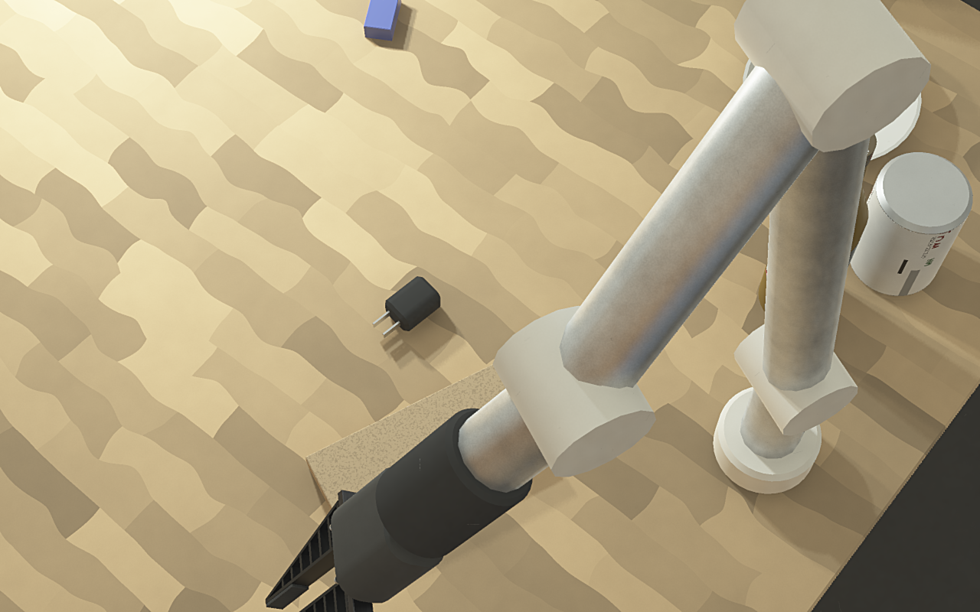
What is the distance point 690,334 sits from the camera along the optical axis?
1.202 metres

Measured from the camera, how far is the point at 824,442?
1.159 meters

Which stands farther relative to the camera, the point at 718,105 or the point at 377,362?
the point at 718,105

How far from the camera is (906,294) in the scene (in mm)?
1212

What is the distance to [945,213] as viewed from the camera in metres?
1.126

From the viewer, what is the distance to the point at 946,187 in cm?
113.7

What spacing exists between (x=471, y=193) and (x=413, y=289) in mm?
118

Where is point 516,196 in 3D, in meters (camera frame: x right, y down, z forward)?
(0.023, -0.093, 1.263)

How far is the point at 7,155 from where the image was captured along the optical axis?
1286mm

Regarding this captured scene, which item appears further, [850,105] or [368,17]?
[368,17]

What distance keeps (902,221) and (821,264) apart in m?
0.343

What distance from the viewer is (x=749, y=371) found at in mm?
1029

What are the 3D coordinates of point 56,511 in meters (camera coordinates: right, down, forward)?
(-0.334, 0.158, 1.136)

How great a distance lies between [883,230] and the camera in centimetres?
114.7

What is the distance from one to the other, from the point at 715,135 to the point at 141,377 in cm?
65.5

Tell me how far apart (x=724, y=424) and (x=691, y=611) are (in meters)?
0.143

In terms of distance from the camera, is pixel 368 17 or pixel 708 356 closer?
pixel 708 356
